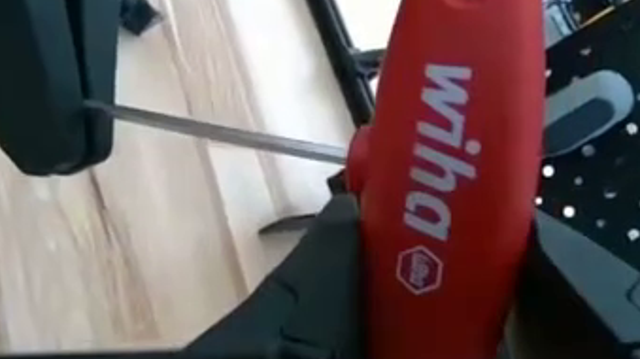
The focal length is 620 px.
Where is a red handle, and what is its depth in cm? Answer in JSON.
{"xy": [444, 191], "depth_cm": 8.3}
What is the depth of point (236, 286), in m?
0.338
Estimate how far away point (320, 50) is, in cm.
55.2
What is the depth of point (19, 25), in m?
0.106
